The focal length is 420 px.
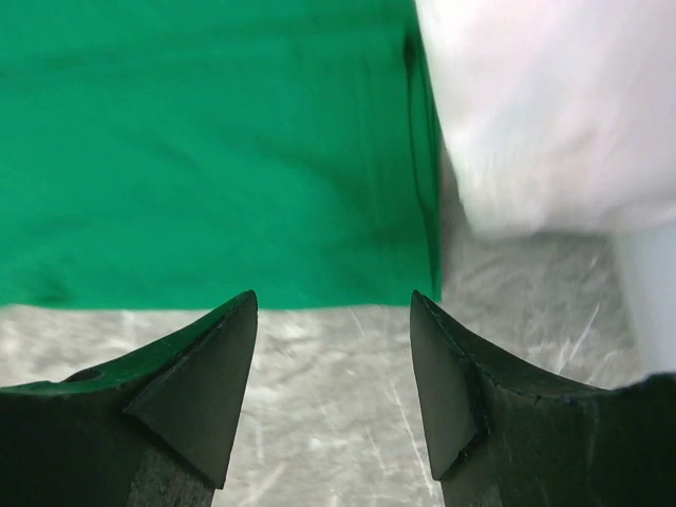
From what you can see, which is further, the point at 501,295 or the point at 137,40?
the point at 501,295

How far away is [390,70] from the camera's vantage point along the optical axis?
6.52 inches

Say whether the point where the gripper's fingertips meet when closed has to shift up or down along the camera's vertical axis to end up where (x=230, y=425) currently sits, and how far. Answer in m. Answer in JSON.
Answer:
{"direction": "down", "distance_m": 0.031}

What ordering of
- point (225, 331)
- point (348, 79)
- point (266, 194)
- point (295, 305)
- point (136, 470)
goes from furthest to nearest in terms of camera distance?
point (295, 305), point (266, 194), point (348, 79), point (225, 331), point (136, 470)

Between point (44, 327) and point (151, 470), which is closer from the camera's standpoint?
point (151, 470)

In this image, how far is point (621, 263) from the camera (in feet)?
0.616

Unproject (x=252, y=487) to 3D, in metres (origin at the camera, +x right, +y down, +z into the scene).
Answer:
(-0.061, 0.152, 0.266)

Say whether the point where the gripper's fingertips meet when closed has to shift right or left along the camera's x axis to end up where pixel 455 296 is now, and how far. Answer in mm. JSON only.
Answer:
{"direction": "right", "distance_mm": 58}

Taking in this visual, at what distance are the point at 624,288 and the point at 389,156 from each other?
0.127 metres

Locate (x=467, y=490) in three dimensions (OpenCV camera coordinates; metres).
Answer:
(0.023, 0.046, 0.080)

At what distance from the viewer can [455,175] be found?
0.180 m

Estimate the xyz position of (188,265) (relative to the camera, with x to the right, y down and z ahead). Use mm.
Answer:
(-79, 7, 208)

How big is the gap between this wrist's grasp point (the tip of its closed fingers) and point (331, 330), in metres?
0.070

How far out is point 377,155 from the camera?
0.178 metres

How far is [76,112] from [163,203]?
0.054 m

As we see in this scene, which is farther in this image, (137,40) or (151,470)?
(137,40)

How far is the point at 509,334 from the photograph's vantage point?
0.679 feet

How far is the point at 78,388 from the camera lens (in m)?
0.064

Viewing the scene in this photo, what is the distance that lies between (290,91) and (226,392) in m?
0.121

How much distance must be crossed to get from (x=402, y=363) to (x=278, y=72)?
0.153 m

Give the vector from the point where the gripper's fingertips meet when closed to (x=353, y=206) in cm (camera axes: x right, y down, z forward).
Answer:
(0.8, -3.9, 3.8)

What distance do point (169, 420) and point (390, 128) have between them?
13.7 centimetres

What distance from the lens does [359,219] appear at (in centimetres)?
19.0

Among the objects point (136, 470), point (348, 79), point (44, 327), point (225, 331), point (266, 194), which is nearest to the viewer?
point (136, 470)

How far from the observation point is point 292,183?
0.612 ft

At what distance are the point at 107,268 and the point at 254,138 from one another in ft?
0.348

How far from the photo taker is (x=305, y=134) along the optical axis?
0.585 feet
